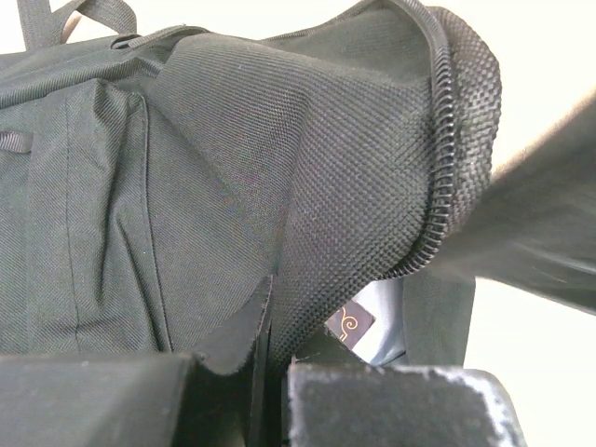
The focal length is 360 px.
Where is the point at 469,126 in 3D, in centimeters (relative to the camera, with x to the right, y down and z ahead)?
(3.9, -2.4, 8.5)

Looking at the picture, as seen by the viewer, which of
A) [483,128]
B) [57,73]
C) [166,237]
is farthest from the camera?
[57,73]

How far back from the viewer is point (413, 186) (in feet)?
0.284

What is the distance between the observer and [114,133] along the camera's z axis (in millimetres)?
225

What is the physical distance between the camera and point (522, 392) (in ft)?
0.945

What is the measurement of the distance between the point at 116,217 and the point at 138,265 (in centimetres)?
3.5

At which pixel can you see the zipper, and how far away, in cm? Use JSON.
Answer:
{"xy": [445, 140], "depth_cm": 8.5}

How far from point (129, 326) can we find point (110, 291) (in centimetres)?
2.5

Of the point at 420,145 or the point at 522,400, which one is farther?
the point at 522,400

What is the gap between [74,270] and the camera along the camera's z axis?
0.675 feet

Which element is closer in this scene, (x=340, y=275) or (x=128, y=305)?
(x=340, y=275)

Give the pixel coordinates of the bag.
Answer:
(214, 186)

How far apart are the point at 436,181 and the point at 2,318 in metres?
0.246

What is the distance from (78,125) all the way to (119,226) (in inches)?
2.85

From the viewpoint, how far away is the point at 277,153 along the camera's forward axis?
0.135 m

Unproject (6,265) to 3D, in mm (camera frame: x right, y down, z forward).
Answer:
(-177, 23, 213)

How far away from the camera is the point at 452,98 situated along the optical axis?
85 millimetres

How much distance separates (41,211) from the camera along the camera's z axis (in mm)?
217

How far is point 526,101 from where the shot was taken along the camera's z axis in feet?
0.952
